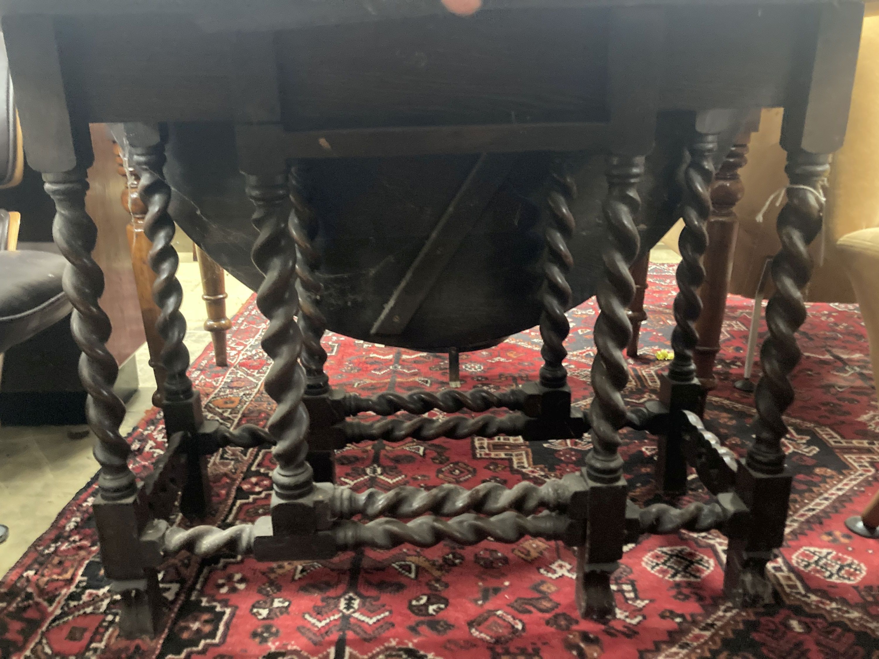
Input: Let me know the depth of the light wood furniture leg located at 142,270.
Output: approx. 1357 millimeters
Input: I need to know: is the carved wood spiral located at 90,329 nearer the camera than the wooden chair leg located at 719,259 is? (yes/no)
Output: yes
Input: Can you measure the carved wood spiral located at 90,329 to the wooden chair leg located at 719,259?
Output: approx. 948 millimeters
